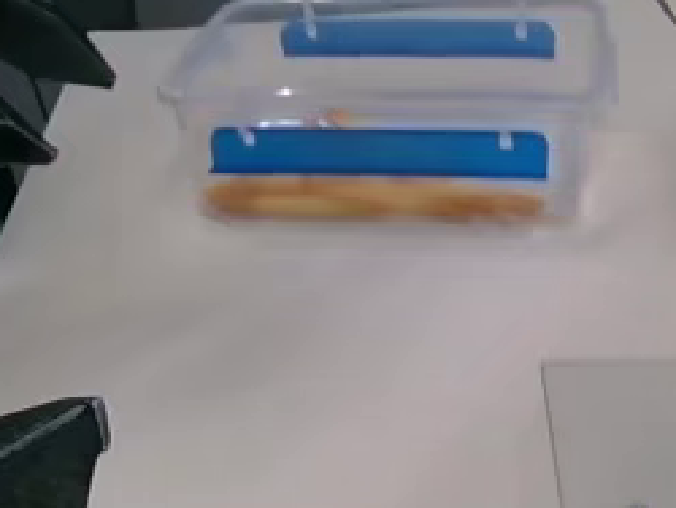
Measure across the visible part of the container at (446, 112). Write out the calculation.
True size ≈ 18.5 cm
Edges: (177, 112), (604, 112)
Size in pixels = 604 − 177 = 427 px
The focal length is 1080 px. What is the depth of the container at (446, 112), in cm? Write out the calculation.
Distance = focal length × true size ÷ size in pixels = 1080 × 18.5 ÷ 427 = 46.8 cm
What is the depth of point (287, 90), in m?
0.582
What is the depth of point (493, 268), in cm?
46.2
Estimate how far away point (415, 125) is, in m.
0.455
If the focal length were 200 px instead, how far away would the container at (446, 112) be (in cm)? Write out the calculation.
Distance = focal length × true size ÷ size in pixels = 200 × 18.5 ÷ 427 = 8.7 cm
